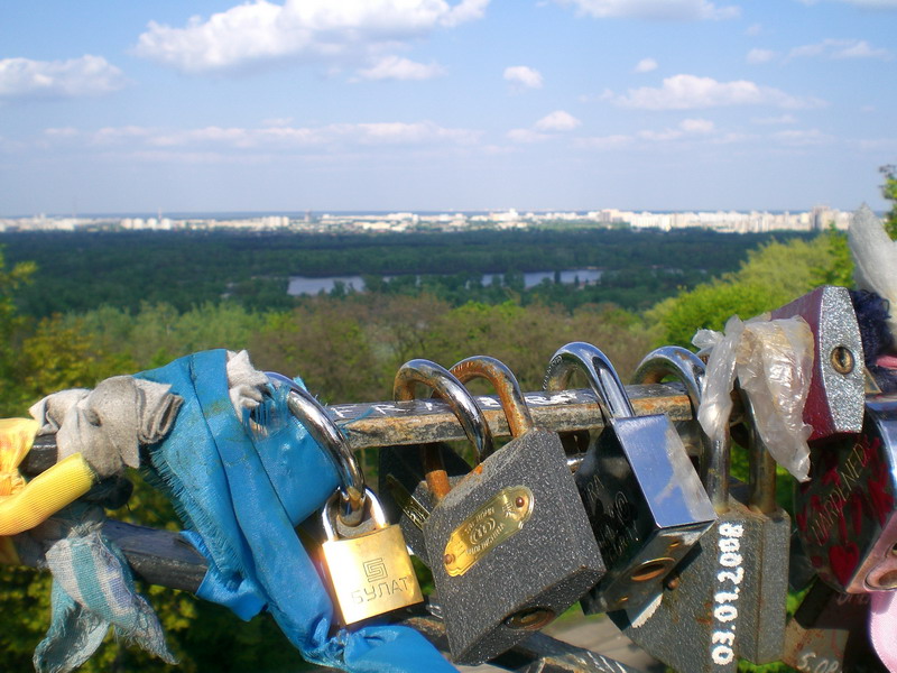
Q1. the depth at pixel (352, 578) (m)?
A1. The camera is 0.539 m from pixel (352, 578).

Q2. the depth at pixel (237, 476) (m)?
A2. The camera is 0.526 m from pixel (237, 476).

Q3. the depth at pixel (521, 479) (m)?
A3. The camera is 0.512 m from pixel (521, 479).

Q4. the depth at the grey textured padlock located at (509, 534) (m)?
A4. The camera is 0.508 m from the grey textured padlock located at (509, 534).

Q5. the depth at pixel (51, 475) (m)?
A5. The camera is 0.502 m from pixel (51, 475).

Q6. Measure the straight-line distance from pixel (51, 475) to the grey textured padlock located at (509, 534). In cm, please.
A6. 18.3 cm

